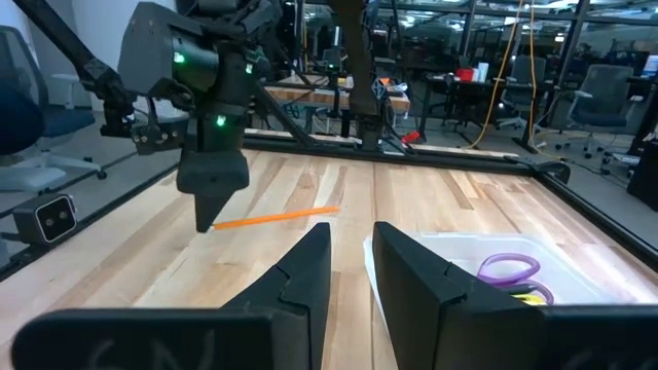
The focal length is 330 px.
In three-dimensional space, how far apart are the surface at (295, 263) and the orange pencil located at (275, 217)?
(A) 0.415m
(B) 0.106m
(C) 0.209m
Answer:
(A) 0.415m
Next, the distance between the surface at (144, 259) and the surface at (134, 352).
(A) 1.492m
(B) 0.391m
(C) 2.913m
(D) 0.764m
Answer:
(B) 0.391m
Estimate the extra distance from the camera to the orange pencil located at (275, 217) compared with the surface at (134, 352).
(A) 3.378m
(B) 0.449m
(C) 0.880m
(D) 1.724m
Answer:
(B) 0.449m
